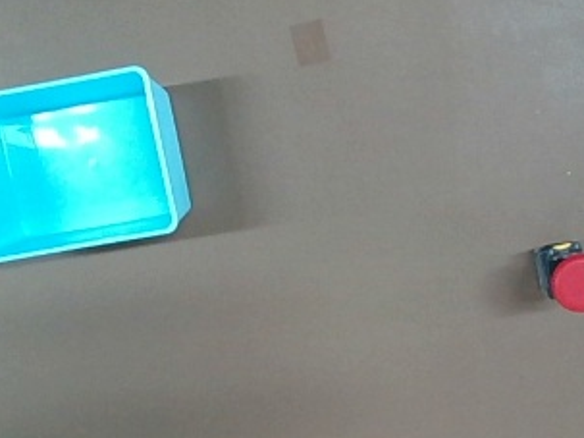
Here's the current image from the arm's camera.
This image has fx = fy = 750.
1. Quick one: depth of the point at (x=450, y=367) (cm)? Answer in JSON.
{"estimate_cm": 55.7}
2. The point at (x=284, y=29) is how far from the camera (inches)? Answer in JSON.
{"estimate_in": 21.5}
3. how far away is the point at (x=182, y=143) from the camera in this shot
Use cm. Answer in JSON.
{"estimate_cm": 56.3}
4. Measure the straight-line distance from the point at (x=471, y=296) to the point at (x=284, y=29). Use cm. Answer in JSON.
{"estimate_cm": 23.8}
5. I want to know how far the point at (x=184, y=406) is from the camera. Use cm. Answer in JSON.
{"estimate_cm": 58.1}
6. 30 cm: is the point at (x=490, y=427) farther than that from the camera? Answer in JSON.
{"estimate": true}
